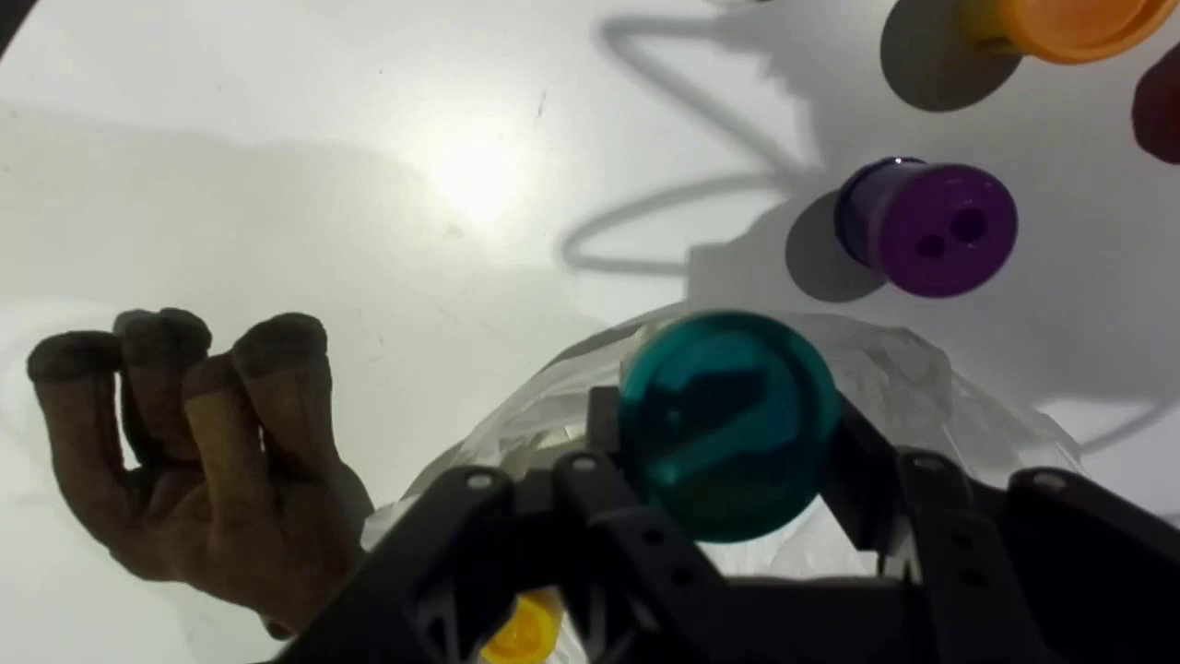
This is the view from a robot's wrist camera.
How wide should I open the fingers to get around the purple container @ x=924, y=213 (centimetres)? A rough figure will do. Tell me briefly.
The span of the purple container @ x=924, y=213 from edge to edge is 4 cm.
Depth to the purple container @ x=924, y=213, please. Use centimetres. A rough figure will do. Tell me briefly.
From the lens, the purple container @ x=924, y=213 is about 22 cm away.
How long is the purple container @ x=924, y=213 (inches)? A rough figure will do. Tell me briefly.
The longest visible dimension of the purple container @ x=924, y=213 is 3 in.
